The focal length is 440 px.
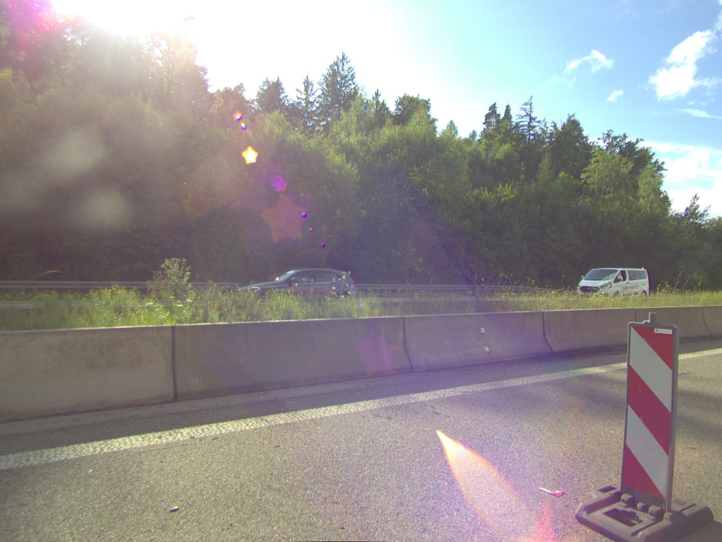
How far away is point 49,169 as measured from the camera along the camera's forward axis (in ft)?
74.0

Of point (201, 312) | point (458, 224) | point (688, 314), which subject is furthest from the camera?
point (458, 224)

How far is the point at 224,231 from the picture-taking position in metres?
27.9

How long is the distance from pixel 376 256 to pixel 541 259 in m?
18.8

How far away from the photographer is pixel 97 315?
527 cm

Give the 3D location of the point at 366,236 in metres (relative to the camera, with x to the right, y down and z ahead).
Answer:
(0.39, -2.54, 34.61)

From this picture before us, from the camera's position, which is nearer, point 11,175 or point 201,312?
point 201,312

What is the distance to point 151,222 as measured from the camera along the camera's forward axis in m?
23.6

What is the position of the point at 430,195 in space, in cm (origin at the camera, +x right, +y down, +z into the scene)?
(522, -543, 3357)

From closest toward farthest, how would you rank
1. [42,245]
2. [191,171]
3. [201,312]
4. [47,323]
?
1. [47,323]
2. [201,312]
3. [42,245]
4. [191,171]

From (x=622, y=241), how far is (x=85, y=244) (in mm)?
52819

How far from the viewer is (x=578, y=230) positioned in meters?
48.2

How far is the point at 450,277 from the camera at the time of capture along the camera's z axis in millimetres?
38389

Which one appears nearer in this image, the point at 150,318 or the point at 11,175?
the point at 150,318

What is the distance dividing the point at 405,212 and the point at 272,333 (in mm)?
28325

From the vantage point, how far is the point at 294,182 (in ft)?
95.0

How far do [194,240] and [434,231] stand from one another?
20.8 m

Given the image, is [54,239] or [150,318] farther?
[54,239]

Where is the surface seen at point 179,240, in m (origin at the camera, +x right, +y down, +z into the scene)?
(-10.93, -1.77, 26.31)

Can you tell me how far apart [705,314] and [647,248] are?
46.9m

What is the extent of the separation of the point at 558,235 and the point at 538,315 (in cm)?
3985

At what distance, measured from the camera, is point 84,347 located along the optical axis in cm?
477

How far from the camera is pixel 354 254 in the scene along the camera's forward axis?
3453 centimetres
